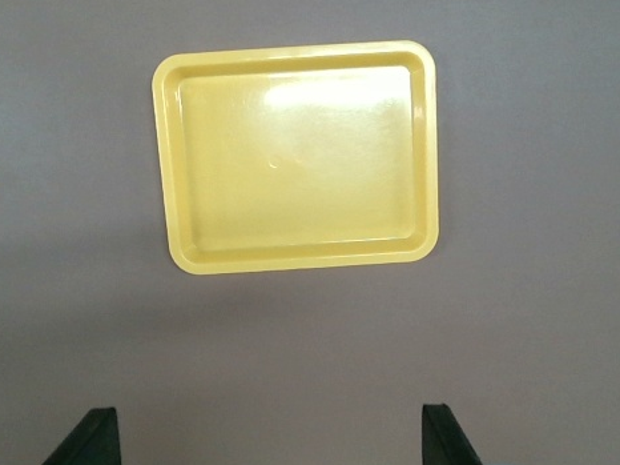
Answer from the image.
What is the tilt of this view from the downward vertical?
11 degrees
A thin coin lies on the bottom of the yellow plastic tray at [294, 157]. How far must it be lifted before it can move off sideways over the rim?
2cm
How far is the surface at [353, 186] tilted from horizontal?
0 degrees
